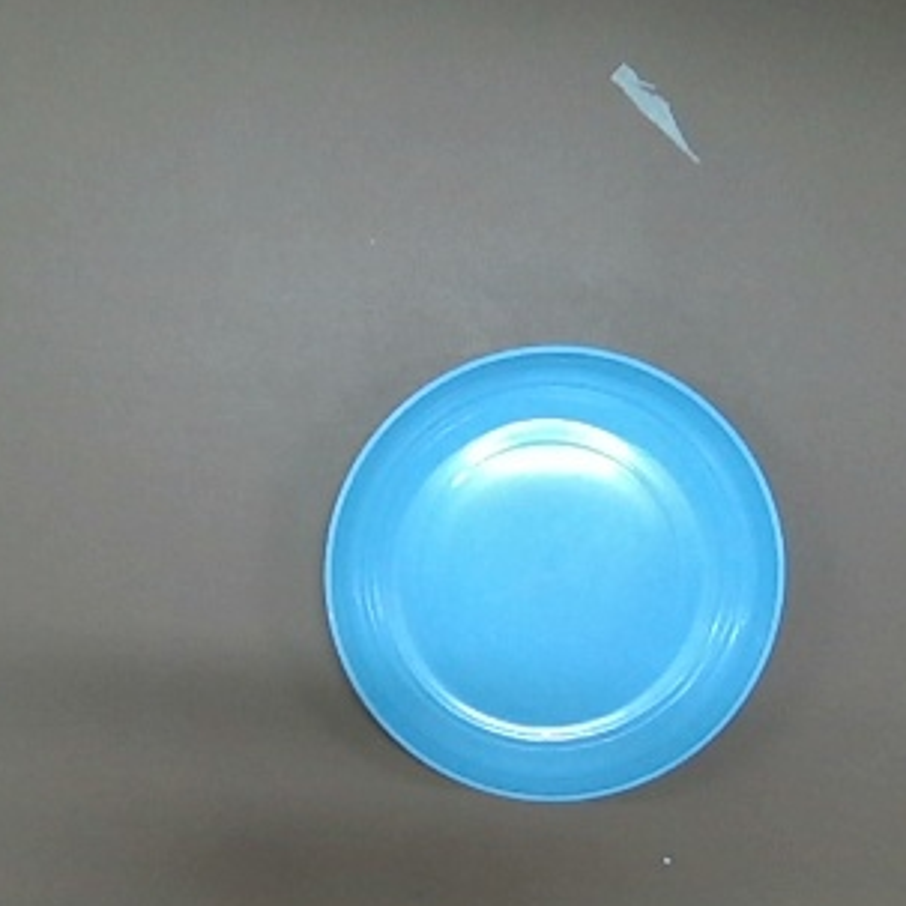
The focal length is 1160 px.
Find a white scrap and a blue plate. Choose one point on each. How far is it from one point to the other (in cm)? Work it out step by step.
White scrap: pixel (623, 76), depth ≈ 50.5 cm
Blue plate: pixel (557, 560), depth ≈ 51.8 cm
Gap in the image plane ≈ 21.4 cm
Depth gap = 51.8 - 50.5 = 1.3 cm
Straight-line distance = sqrt(gap in the image plane^2 + depth gap^2) = sqrt(21.4^2 + 1.3^2) = 21.4 cm
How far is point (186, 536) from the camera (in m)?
0.525
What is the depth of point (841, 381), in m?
0.516
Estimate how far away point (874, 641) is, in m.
0.527
